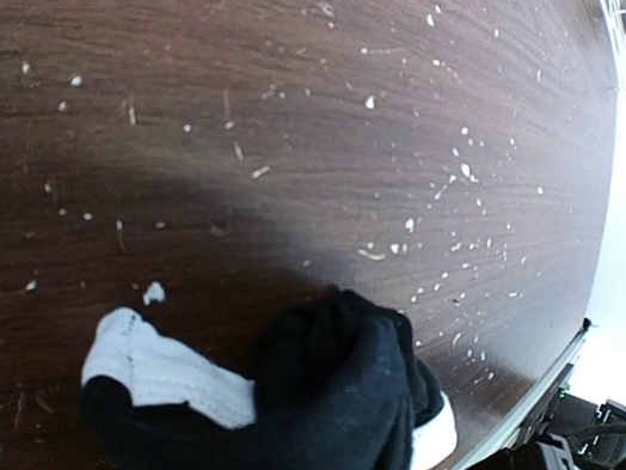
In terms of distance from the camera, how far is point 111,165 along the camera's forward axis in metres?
0.064

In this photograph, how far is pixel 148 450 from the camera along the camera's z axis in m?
0.061

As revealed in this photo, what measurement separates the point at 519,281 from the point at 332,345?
0.173m

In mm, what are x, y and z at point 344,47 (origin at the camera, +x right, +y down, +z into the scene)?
(8, -47, 94)

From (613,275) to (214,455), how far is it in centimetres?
65.9

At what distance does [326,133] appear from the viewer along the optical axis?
0.316 ft

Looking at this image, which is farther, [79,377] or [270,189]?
[270,189]

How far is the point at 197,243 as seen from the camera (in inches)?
3.12

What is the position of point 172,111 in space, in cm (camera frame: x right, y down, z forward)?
(-2.6, -2.3, 7.0)

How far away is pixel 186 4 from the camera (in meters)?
0.066

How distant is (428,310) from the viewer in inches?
5.80

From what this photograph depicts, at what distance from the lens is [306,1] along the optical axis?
0.084m

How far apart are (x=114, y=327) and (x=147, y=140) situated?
36 mm

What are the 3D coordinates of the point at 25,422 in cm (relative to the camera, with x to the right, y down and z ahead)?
(-5.6, 3.6, 5.8)

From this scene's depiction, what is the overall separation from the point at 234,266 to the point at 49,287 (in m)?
0.039

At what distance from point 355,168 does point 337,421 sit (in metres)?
0.064

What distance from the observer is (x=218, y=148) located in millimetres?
78

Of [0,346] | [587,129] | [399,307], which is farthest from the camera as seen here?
[587,129]

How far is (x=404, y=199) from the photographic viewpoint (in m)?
0.122

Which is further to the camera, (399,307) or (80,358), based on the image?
(399,307)

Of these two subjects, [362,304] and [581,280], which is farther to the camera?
[581,280]

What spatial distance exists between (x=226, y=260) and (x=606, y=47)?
492 mm

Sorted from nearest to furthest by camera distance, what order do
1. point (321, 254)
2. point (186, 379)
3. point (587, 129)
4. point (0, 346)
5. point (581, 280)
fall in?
point (0, 346) < point (186, 379) < point (321, 254) < point (587, 129) < point (581, 280)
